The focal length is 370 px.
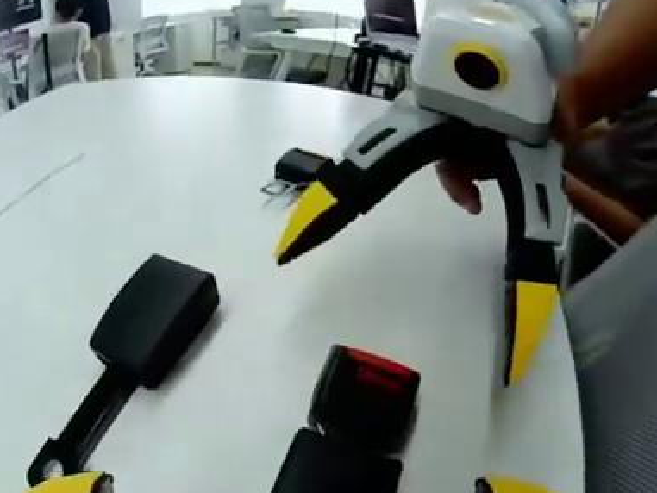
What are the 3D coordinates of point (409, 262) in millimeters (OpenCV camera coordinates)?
(64, 12, 280)

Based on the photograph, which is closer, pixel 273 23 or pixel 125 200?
pixel 125 200

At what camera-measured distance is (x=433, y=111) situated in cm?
20.1

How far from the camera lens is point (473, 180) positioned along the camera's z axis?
23.2cm

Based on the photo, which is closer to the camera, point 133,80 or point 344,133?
point 344,133

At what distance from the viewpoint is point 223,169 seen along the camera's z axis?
0.36m

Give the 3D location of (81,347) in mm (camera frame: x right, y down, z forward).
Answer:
(-150, 57, 178)

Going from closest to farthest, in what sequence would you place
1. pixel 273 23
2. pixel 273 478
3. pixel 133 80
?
pixel 273 478, pixel 133 80, pixel 273 23

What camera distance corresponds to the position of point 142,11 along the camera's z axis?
3.66 meters

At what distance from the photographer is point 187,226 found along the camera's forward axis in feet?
0.92

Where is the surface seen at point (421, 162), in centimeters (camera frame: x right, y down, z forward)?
(5.6, -5.1, 20.9)

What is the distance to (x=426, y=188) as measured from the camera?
1.273 feet

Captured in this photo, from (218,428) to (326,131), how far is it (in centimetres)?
41.4

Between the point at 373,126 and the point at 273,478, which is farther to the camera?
the point at 373,126

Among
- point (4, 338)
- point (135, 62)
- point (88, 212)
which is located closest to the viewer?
point (4, 338)

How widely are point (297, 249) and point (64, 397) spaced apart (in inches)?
6.31

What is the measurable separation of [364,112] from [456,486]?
55.9 centimetres

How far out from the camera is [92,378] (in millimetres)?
163

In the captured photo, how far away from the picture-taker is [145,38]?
338.1 cm

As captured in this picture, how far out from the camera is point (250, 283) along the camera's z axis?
0.24 meters

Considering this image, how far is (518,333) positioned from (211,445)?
0.16 m

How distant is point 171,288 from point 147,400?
64 millimetres

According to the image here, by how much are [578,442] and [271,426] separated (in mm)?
198
